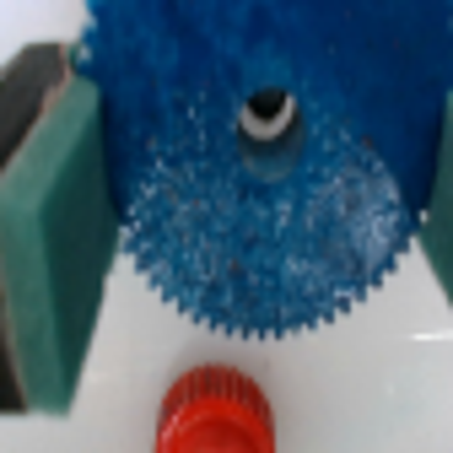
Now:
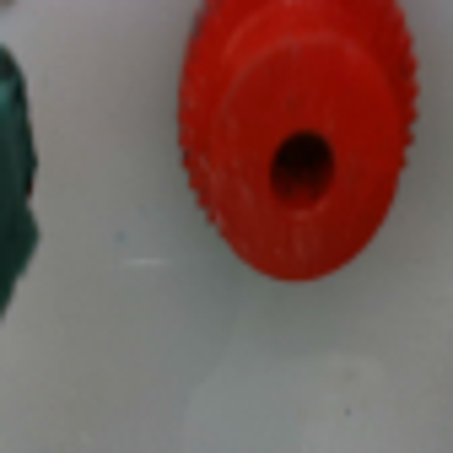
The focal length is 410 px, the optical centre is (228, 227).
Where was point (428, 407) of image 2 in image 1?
out of view
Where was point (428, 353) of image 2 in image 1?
out of view
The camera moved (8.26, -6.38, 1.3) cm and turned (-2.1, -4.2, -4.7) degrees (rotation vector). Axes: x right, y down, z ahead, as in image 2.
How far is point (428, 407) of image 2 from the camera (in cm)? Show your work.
Same point in image 1: out of view, so can't triangulate
Depth ~ 32.8 cm
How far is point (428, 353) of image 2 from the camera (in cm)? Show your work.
Same point in image 1: out of view, so can't triangulate
Depth ~ 31.1 cm
